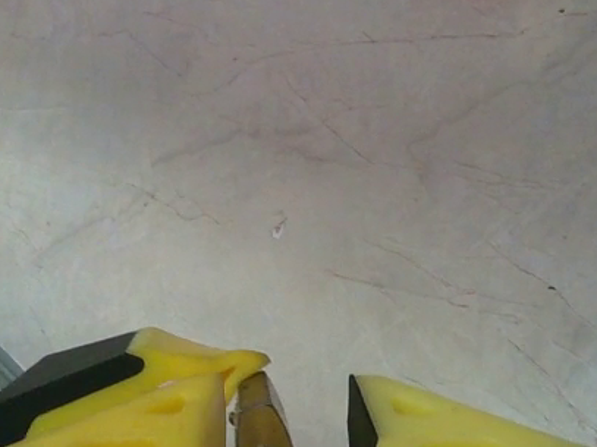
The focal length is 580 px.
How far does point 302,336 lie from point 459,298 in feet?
0.241

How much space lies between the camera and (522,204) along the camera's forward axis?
0.203m

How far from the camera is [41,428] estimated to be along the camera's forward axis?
0.390 feet

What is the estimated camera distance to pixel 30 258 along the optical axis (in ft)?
1.263

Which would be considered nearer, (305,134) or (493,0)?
(493,0)

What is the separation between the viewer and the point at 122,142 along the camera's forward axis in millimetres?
331

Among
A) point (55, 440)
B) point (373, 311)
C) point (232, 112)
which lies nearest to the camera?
point (55, 440)

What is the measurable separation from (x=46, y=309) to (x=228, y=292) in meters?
0.161

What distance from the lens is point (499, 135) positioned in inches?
8.19

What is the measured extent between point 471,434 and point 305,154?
0.193m

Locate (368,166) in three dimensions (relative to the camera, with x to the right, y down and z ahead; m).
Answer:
(0.029, -0.024, 0.238)

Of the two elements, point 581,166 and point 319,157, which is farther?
point 319,157

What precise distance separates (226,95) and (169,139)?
0.150ft

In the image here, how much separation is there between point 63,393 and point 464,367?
144 mm

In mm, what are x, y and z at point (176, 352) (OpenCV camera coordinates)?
(-29, 31, 139)

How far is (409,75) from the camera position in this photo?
0.228 meters

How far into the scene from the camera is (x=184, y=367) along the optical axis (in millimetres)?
138

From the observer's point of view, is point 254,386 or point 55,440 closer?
point 55,440

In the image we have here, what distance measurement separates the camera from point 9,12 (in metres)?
0.413

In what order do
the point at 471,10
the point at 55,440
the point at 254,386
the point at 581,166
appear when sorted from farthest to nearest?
the point at 471,10 → the point at 581,166 → the point at 254,386 → the point at 55,440

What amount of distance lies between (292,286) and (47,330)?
0.199 m

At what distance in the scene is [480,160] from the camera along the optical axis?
21.2 cm

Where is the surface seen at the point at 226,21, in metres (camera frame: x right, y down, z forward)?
(-0.037, -0.103, 0.285)
